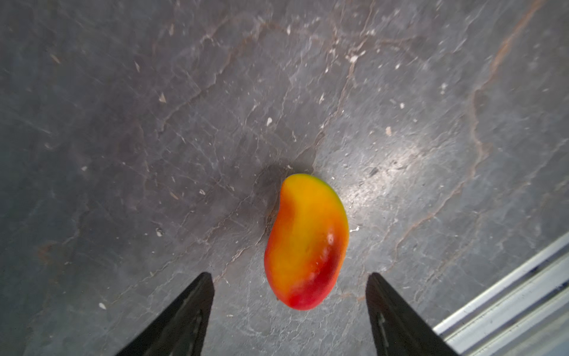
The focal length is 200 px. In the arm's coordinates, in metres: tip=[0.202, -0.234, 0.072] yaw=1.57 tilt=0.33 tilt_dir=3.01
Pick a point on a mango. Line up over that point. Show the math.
Mango: at (307, 245)
Going straight down, the gripper lands at: (284, 258)
Gap right in the image ≈ 0.013 m
Gap up in the image ≈ 0.008 m
Image right, in the arm's axes = (cos(yaw), sin(yaw)) = (cos(1.57), sin(1.57)) = (0.001, 1.000)
Image up, in the arm's axes = (-sin(yaw), cos(yaw)) = (-1.000, 0.001)
Move = gap right · image right + gap up · image up = 0.013 · (0.001, 1.000) + 0.008 · (-1.000, 0.001) = (-0.008, 0.013) m
Target = tip + move = (0.202, -0.234) + (-0.008, 0.013) = (0.194, -0.221) m
Distance to move = √((-0.008)² + 0.013²) = 0.015 m
Already lined up (within 0.02 m)? 0.015 < 0.02, so yes
